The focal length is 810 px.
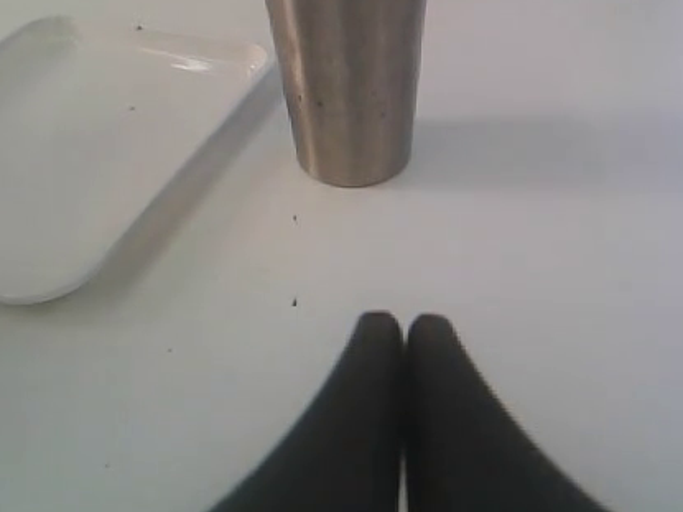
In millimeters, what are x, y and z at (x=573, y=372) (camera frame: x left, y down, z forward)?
(-90, 45, 317)

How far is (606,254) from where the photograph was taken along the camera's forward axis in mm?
368

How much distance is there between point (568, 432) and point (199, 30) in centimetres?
39.2

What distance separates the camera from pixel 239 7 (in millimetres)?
592

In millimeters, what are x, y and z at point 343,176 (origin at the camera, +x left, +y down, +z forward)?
(-1, -40, 408)

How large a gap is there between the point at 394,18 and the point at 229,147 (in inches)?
5.59

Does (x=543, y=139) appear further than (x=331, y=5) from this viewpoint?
Yes

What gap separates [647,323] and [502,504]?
0.941ft

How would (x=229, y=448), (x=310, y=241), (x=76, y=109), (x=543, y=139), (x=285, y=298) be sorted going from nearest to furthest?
(x=229, y=448) < (x=285, y=298) < (x=310, y=241) < (x=543, y=139) < (x=76, y=109)

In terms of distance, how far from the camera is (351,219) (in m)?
0.395

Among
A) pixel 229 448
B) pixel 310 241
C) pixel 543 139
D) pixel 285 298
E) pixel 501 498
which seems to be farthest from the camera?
pixel 543 139

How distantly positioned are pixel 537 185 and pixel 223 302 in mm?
170

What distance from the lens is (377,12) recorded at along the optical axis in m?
0.335

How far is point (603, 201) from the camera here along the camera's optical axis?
398mm

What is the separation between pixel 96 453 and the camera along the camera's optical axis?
0.989 feet

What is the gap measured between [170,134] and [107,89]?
0.071 metres

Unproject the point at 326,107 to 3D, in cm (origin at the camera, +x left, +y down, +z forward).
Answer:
(0.7, -6.9, 37.5)

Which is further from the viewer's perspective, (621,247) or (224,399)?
(621,247)

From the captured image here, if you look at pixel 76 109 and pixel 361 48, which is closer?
pixel 361 48

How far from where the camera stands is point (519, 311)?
0.343 metres

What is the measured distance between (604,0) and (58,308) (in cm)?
44.0

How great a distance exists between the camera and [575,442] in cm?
29.3

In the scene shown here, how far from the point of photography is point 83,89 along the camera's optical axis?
0.501m
